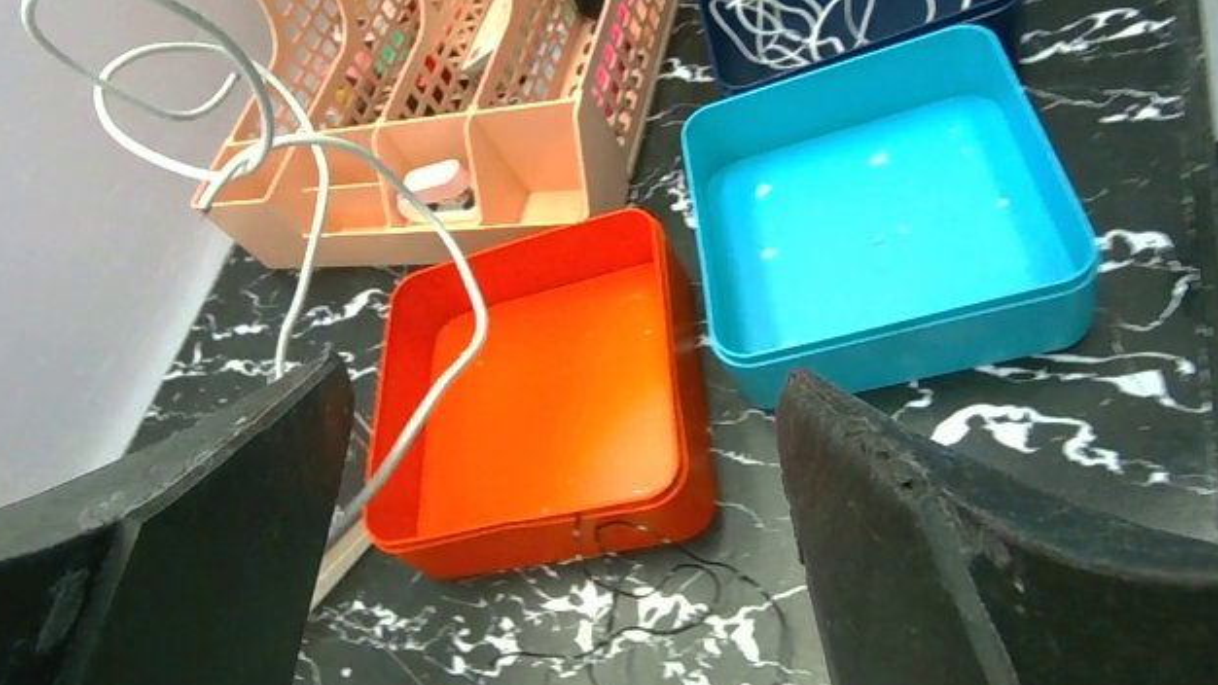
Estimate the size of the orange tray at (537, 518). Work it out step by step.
Actual size ≈ 19.6 cm
Edge pixels: (375, 408), (701, 380)
Size in pixels = sqrt((701 - 375)^2 + (408 - 380)^2) = 327 px
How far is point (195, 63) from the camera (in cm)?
75.3
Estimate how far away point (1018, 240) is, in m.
0.452
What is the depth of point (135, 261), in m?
0.702
